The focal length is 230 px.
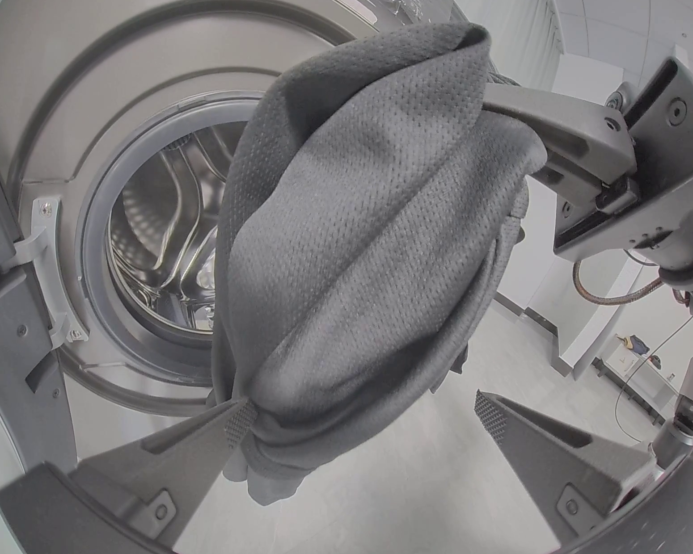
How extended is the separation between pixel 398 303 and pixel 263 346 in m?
0.047

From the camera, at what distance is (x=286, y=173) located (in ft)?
0.220

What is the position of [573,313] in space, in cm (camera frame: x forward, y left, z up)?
(157.7, -212.5, -34.1)

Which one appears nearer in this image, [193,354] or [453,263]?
[453,263]

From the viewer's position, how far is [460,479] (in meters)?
0.493

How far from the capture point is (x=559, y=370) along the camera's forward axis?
48.91 inches

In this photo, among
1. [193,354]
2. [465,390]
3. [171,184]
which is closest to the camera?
[193,354]

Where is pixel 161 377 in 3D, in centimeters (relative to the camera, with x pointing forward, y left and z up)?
(21.4, 21.4, -11.4)

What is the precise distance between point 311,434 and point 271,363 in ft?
0.104

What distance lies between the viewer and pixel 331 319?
6.8 cm

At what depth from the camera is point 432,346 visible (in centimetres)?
6.7

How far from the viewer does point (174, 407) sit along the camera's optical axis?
239 mm

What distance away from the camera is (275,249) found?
0.065 metres

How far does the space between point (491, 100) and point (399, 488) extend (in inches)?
28.56

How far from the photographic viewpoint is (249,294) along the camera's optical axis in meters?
0.072

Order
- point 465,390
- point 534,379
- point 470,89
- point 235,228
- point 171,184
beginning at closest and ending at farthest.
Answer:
point 470,89
point 235,228
point 171,184
point 465,390
point 534,379

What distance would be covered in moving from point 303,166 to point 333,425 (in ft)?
0.282

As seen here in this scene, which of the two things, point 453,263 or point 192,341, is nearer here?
point 453,263

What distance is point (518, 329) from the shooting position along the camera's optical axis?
5.576 ft

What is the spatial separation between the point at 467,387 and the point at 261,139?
44.26 inches

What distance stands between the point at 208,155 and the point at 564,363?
2.215 m

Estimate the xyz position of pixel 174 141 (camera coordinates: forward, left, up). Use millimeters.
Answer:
(128, 123, 95)

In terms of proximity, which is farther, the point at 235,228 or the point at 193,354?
the point at 193,354
